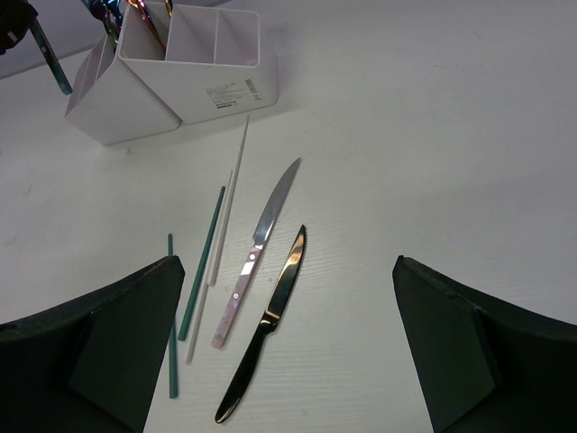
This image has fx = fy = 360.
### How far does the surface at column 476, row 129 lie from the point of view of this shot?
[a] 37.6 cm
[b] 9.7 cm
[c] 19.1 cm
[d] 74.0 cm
[a]

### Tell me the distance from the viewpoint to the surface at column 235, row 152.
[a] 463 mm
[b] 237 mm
[a]

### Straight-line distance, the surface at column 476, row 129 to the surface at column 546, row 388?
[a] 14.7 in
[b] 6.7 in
[a]

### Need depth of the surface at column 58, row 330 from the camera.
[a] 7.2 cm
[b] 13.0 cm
[a]

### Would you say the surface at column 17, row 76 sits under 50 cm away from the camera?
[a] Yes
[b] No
[b]

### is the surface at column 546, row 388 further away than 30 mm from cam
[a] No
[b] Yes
[b]

